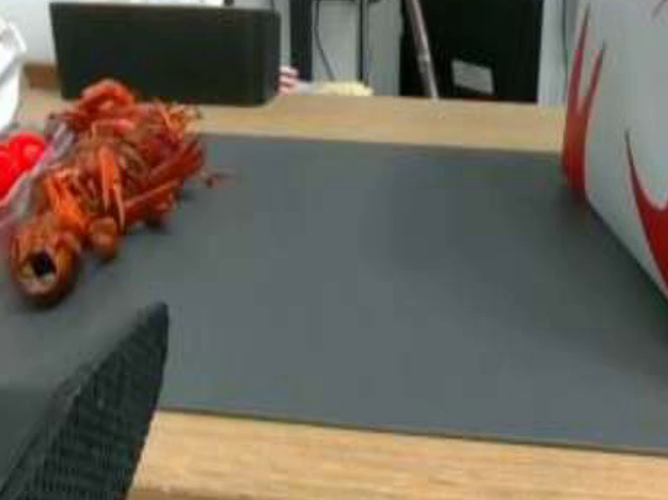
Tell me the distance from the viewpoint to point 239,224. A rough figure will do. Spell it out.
Four hundred twenty-seven millimetres.
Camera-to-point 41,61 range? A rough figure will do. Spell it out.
Eight hundred ninety millimetres.
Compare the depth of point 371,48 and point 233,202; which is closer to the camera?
Point 233,202.
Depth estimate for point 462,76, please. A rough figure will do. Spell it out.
Two thousand seven hundred sixty-eight millimetres.
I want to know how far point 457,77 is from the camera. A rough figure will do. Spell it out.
Two thousand seven hundred eighty-seven millimetres.
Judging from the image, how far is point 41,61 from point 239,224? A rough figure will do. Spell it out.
Five hundred seventy millimetres.
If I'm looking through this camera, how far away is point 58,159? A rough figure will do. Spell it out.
Four hundred thirty-five millimetres.
